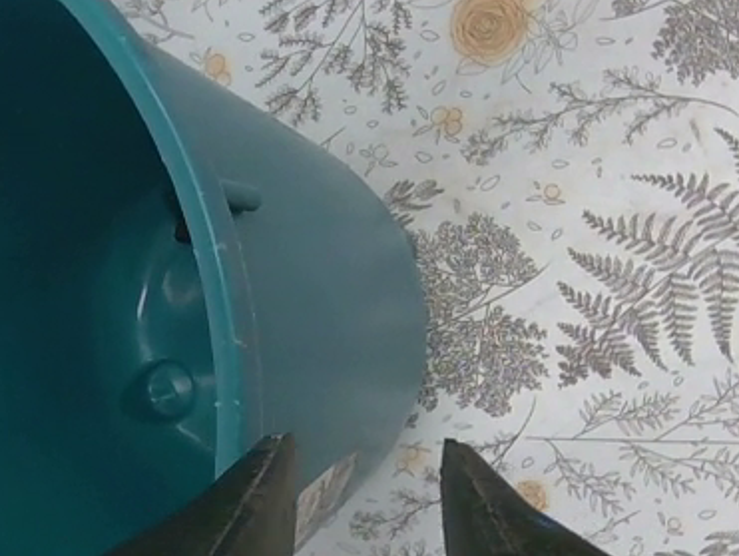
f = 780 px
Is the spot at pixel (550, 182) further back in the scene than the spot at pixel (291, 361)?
Yes.

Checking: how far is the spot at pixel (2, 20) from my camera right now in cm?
Roughly 25.8 centimetres.

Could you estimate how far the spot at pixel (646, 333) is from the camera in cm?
Roughly 38.8 centimetres.

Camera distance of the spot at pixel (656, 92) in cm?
Roughly 38.9 centimetres.

